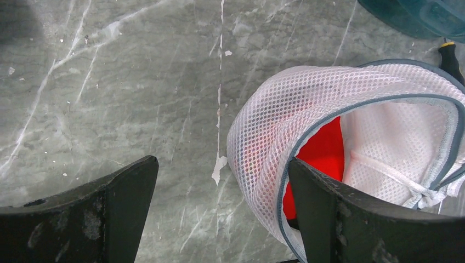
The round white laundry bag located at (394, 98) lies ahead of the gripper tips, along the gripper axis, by 0.040 meters.
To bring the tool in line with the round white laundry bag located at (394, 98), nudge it right.
